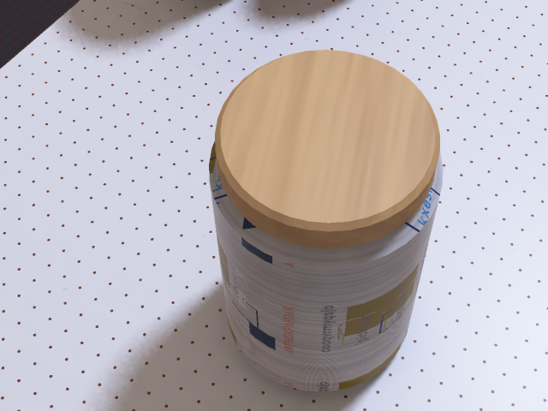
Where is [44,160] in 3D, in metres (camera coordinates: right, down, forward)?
(-0.116, -0.023, 0.484)

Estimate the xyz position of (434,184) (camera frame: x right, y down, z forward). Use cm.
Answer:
(5.5, -0.7, 33.1)

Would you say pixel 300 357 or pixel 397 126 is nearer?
pixel 397 126

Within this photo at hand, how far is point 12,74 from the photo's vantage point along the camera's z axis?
1.691 ft

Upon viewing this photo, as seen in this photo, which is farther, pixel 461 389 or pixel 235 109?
pixel 461 389

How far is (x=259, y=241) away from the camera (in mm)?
321

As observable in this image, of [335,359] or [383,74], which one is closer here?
[383,74]

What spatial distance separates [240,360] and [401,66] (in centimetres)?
18.8

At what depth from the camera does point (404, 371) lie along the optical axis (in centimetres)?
42.1

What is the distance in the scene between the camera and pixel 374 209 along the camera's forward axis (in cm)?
30.6

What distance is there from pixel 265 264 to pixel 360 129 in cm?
5.6

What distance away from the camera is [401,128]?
12.71 inches

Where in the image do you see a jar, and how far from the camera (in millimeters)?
(324, 214), 305 millimeters

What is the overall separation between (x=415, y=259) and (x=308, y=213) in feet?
0.192

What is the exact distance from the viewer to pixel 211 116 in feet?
1.633

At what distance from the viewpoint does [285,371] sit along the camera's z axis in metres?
0.398

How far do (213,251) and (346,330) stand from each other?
11.3 cm

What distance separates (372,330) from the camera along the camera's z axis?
36.9cm
